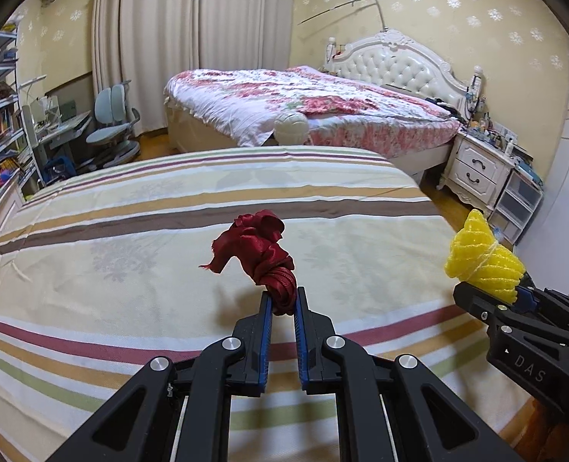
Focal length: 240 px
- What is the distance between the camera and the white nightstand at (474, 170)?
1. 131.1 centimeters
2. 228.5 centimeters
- 1.
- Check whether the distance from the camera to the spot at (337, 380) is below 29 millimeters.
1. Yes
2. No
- 2.
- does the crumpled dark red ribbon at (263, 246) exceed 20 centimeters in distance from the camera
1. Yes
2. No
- 2.
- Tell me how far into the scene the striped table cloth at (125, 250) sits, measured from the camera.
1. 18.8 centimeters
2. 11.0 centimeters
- 1.
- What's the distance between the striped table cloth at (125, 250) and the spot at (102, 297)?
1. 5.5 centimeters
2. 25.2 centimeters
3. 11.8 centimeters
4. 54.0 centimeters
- 1.
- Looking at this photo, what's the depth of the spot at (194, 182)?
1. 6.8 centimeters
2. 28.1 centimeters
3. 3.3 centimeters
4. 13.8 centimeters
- 2.
